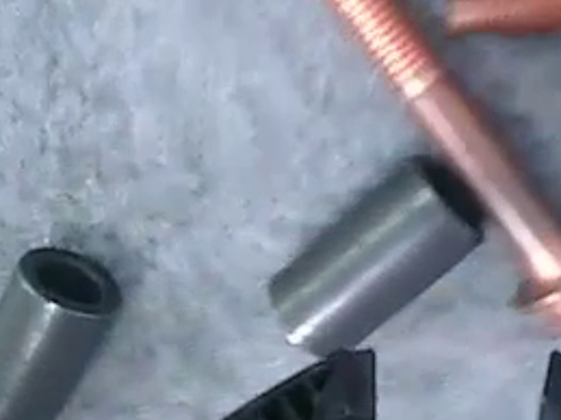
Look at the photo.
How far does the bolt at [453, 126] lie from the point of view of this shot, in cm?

14.9

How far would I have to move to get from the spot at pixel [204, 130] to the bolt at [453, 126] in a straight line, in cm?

4.4

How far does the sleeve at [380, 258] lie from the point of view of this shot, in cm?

15.2

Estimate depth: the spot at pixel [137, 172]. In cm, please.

17.3

